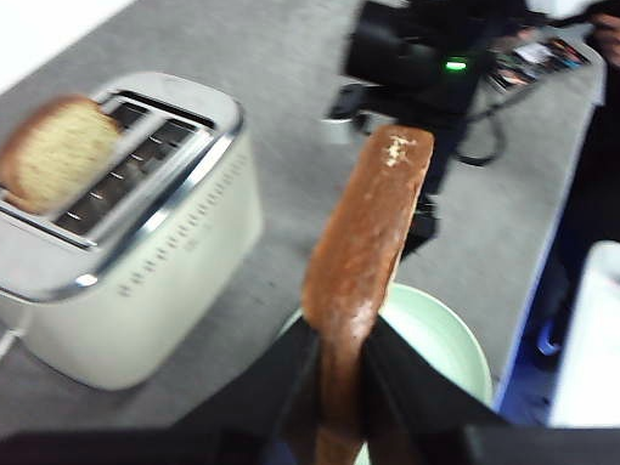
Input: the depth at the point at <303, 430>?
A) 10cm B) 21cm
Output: A)
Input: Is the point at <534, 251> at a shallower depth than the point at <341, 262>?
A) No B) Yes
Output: A)
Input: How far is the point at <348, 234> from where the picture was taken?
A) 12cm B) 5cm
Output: A)
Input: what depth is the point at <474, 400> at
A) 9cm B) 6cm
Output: A)
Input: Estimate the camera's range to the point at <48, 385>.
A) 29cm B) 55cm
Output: B)
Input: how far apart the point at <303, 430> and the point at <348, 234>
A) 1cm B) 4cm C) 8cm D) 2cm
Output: B)
